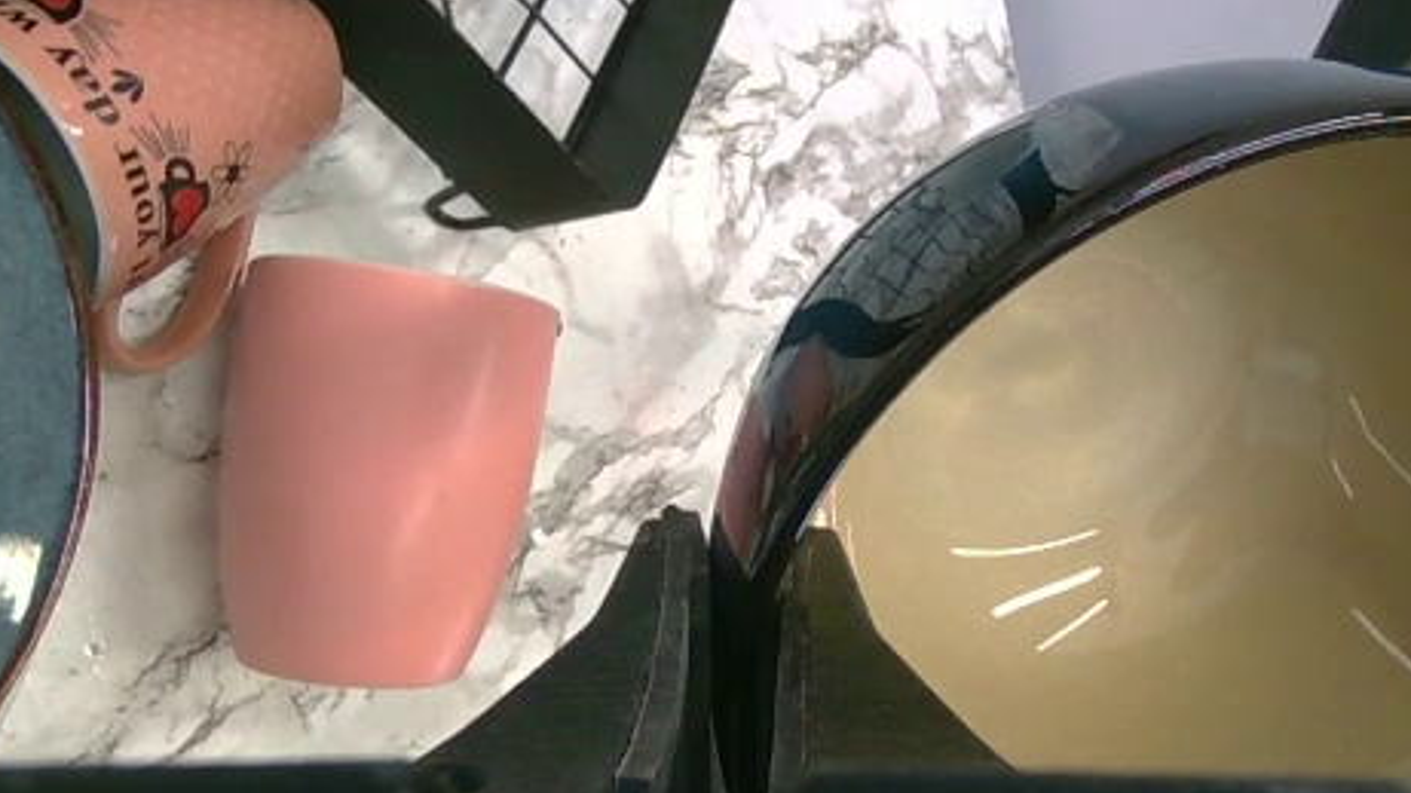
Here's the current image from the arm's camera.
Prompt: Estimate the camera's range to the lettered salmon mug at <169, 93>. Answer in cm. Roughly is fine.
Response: Approximately 25 cm.

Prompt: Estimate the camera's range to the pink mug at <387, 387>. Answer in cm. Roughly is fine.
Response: Approximately 29 cm.

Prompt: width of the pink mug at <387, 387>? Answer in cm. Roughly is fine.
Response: Approximately 8 cm.

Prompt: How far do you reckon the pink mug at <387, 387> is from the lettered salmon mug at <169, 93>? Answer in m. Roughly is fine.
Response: Approximately 0.08 m.

